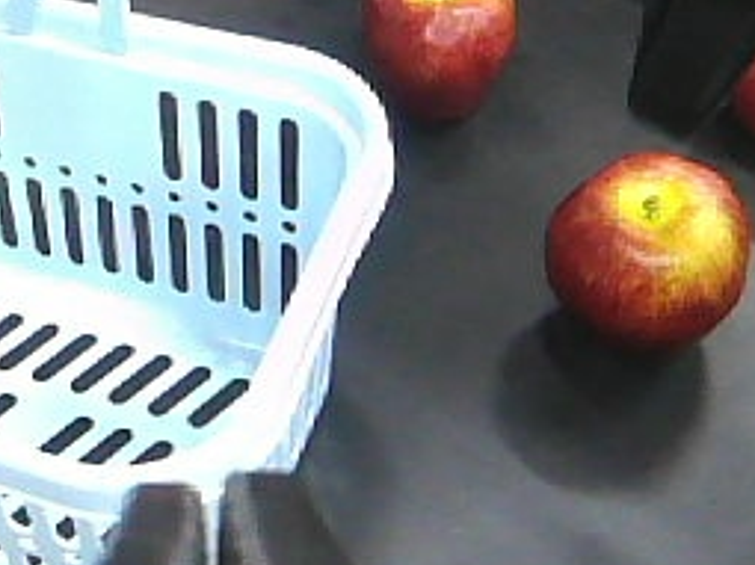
Operator: Is the width of the red apple greater than 10 centimeters?
Robot: no
Operator: Without touching the camera, which way should the red apple be moved sideways so that it's centred horizontally in the frame?
Robot: left
